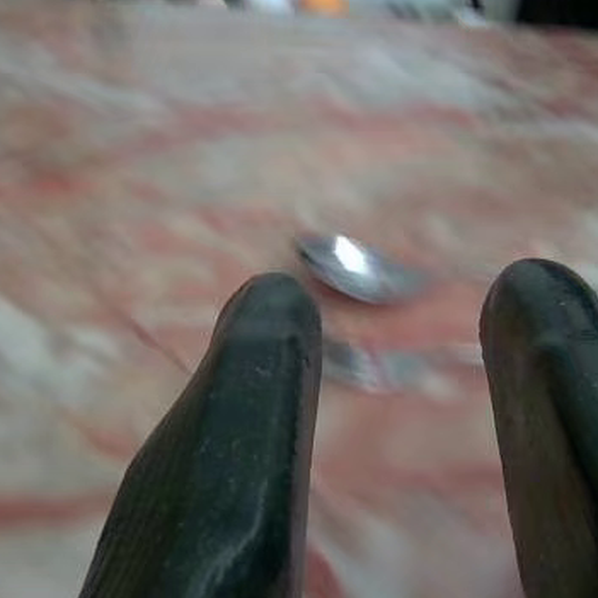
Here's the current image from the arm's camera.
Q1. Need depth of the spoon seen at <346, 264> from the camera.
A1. approx. 12 inches

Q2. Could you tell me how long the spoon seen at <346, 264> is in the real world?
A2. approx. 2 inches

